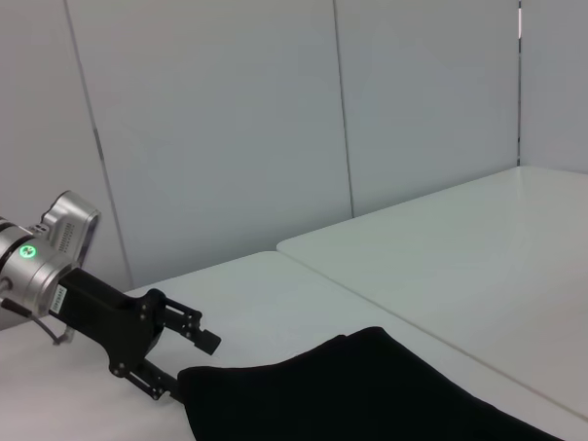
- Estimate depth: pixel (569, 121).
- ~108.1 cm
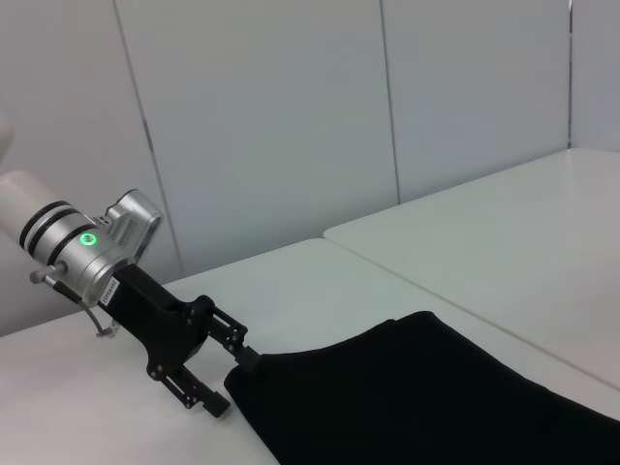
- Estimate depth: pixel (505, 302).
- ~65.6 cm
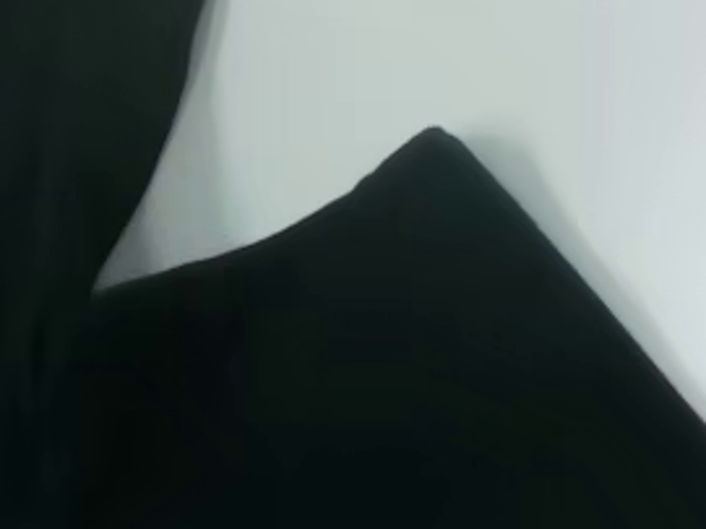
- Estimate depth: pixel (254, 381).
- ~28.8 cm
